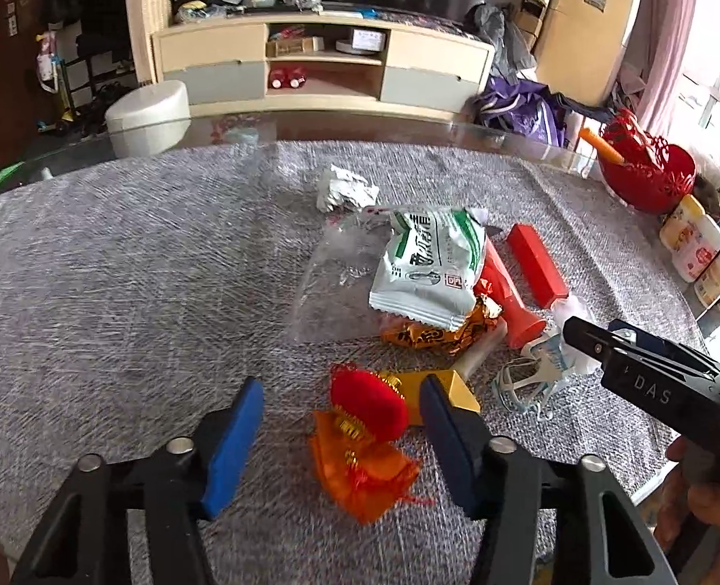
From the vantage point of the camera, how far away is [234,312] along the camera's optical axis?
0.190 meters

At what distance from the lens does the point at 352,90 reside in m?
1.313

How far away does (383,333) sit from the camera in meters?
0.186

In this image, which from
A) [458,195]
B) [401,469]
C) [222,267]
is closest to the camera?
[401,469]

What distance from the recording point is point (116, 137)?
341mm

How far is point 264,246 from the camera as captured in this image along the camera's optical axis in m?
0.224

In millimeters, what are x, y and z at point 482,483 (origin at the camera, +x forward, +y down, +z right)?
(64, 45, 29)

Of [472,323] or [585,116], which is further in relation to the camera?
[585,116]

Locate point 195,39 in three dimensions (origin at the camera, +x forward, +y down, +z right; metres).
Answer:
(0.910, -1.040, -0.650)

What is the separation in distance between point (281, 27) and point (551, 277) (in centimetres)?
146.8

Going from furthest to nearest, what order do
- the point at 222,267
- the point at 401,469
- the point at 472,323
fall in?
the point at 222,267, the point at 472,323, the point at 401,469

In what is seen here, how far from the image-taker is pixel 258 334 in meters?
0.181

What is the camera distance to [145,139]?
337 millimetres

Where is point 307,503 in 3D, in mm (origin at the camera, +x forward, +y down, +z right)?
(130, 99, -24)

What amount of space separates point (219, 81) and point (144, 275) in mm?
1333

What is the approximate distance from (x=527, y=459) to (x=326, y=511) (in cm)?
10.5

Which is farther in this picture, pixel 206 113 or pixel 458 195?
pixel 206 113

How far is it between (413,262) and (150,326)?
0.527 ft

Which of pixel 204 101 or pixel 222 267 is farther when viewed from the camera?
pixel 204 101

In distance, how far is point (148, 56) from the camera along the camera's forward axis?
34.04 inches

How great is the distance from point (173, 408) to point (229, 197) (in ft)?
0.596

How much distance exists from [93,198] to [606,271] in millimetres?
536

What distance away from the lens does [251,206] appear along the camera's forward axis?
251 millimetres
